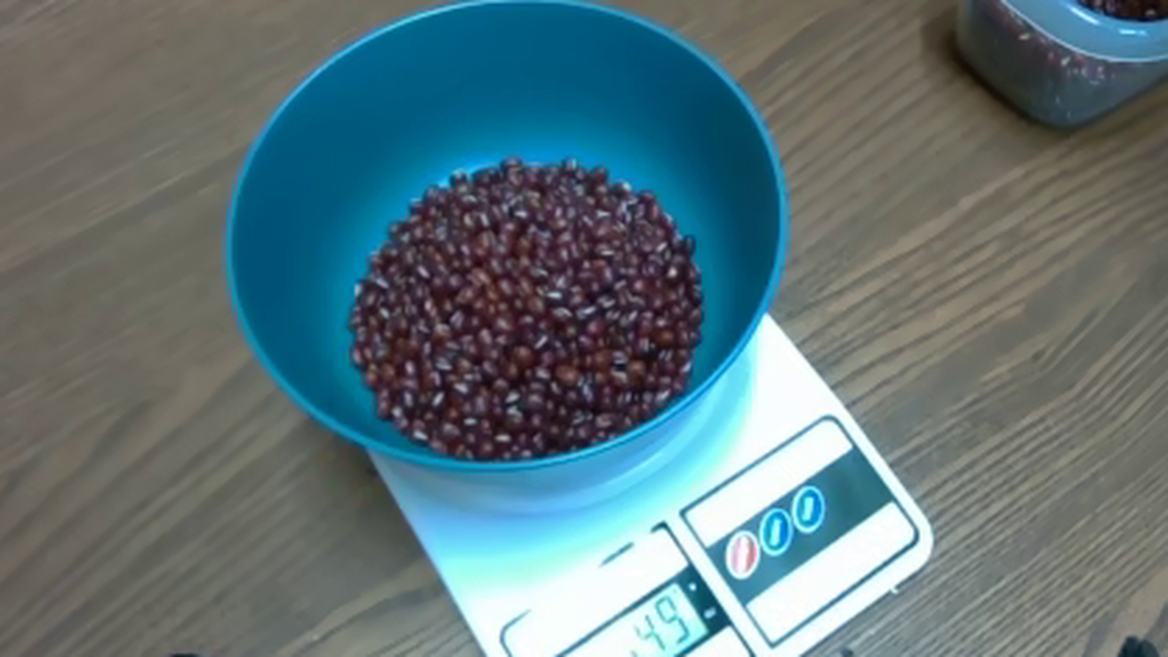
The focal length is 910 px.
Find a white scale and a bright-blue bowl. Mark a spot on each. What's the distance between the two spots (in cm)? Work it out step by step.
White scale: pixel (697, 582), depth ~ 31.0 cm
Bright-blue bowl: pixel (507, 93), depth ~ 32.9 cm
Gap in the image plane ~ 18.6 cm
Depth gap = 32.9 - 31.0 = 1.9 cm
Total distance = sqrt(gap in the image plane**2 + depth gap**2) = sqrt(18.6**2 + 1.9**2) = 18.7 cm
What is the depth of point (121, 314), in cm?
37.2
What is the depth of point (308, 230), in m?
0.30
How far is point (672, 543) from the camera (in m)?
0.31
